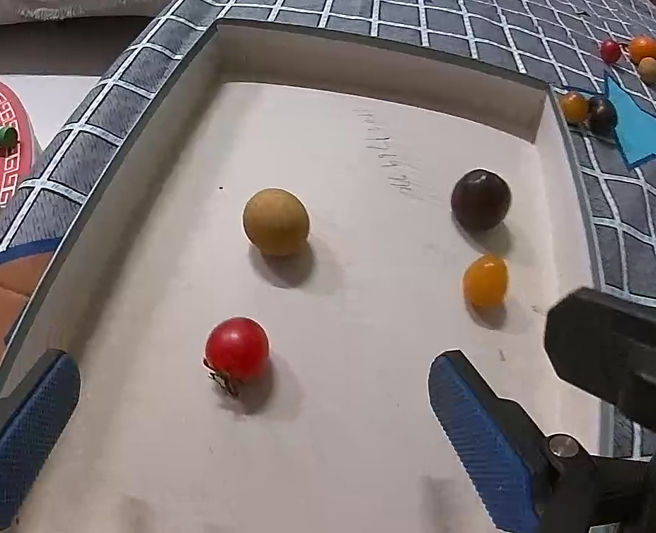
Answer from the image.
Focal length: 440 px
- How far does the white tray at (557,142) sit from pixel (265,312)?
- That's roughly 7 inches.
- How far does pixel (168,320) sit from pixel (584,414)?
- That's roughly 7 inches.
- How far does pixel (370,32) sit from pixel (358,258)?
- That's roughly 8 inches.
